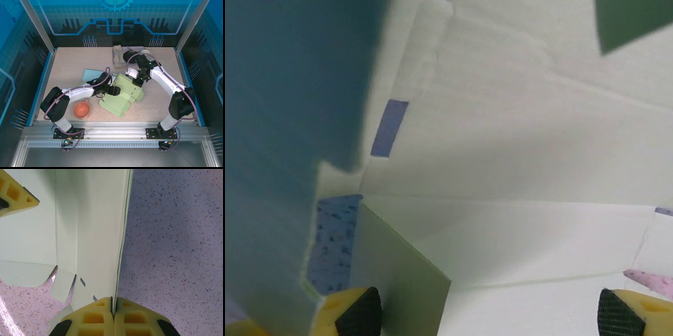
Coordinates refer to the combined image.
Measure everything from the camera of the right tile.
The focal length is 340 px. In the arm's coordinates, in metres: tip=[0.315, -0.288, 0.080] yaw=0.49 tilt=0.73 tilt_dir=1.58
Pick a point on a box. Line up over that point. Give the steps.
Box: at (554, 148)
Where the gripper would land: (445, 284)
Gap right in the image ≈ 0.029 m
Gap up in the image ≈ 0.049 m
Image right, in the arm's axes = (cos(yaw), sin(yaw)) = (cos(0.49), sin(0.49)) = (0.882, 0.471)
Image up, in the arm's axes = (-sin(yaw), cos(yaw)) = (-0.471, 0.882)
Move = gap right × image right + gap up × image up = 0.029 × (0.882, 0.471) + 0.049 × (-0.471, 0.882) = (0.002, 0.057) m
Goal = tip + move = (0.315, -0.288) + (0.002, 0.057) = (0.317, -0.231) m
Distance to move = √(0.002² + 0.057²) = 0.057 m
Lined up before the move (within 0.02 m)? 0.057 ≥ 0.02, so no
